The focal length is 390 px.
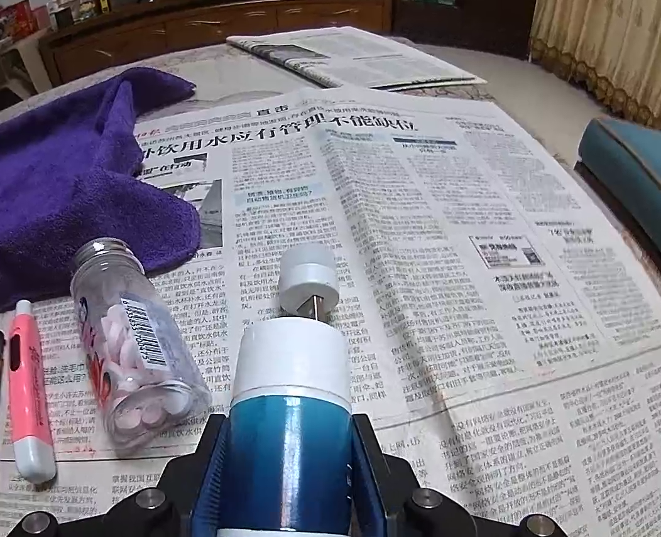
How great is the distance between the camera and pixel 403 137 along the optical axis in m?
0.260

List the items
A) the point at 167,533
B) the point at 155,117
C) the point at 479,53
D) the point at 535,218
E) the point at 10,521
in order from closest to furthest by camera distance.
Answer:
the point at 167,533 < the point at 10,521 < the point at 535,218 < the point at 155,117 < the point at 479,53

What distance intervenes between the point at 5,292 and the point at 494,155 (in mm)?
316

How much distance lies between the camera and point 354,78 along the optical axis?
332 mm

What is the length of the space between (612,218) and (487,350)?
18.1 centimetres

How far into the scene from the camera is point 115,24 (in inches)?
56.72

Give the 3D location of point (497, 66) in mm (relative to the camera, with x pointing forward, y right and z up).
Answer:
(1919, 997, 1216)

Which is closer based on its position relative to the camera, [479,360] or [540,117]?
[479,360]

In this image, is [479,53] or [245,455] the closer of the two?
[245,455]

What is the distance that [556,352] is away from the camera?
14.4 cm

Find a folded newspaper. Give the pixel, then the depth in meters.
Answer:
[356, 56], 0.397 meters

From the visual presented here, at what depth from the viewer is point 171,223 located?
0.573 ft

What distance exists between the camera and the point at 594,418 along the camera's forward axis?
124mm

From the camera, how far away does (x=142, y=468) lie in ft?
0.355

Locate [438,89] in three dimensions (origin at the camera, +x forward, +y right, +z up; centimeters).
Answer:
(34.2, 10.8, 17.8)

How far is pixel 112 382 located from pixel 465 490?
0.120m

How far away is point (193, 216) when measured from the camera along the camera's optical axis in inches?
7.17

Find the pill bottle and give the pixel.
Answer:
(139, 345)

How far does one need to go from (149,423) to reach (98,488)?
0.036 meters
